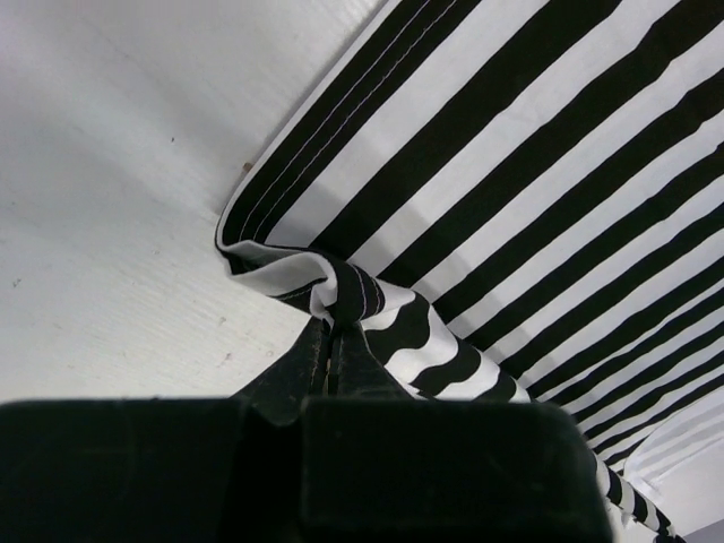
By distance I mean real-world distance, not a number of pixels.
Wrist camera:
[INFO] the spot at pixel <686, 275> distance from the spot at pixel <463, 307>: 0.138 m.
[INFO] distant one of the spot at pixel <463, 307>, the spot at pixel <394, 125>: The spot at pixel <463, 307>.
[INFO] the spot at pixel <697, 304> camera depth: 0.279 m.
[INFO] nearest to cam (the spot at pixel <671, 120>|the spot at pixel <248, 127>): The spot at pixel <248, 127>.
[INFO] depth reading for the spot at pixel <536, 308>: 0.253 m.
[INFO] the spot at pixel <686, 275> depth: 0.258 m.
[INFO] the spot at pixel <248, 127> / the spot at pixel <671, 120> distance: 0.178 m.
